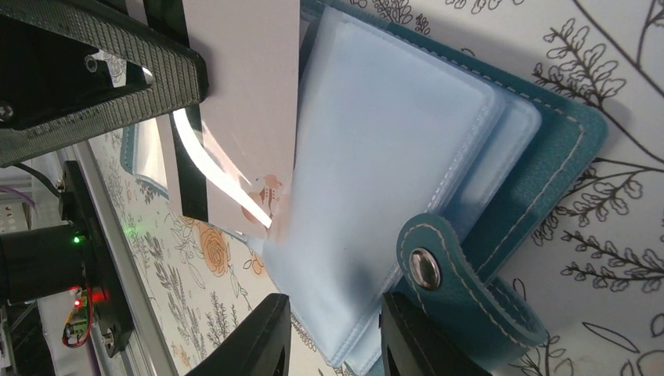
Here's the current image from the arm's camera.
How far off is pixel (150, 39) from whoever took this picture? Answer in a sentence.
The depth at pixel (150, 39) is 9.9 centimetres.

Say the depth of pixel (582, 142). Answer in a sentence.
The depth of pixel (582, 142) is 6.5 centimetres.

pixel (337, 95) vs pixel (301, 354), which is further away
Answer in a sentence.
Of pixel (337, 95) and pixel (301, 354), the more distant from the viewpoint is pixel (301, 354).

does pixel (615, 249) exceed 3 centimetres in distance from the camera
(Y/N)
Y

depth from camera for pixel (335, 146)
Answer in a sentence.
From the lens, pixel (335, 146) is about 9.8 centimetres away.

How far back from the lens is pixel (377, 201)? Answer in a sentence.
Pixel (377, 201) sits 8.9 centimetres from the camera.

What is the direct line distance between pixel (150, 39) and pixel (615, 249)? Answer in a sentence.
A straight line from pixel (150, 39) to pixel (615, 249) would be 12.9 centimetres long.

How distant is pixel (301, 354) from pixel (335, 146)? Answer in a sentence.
Pixel (335, 146) and pixel (301, 354) are 9.2 centimetres apart.

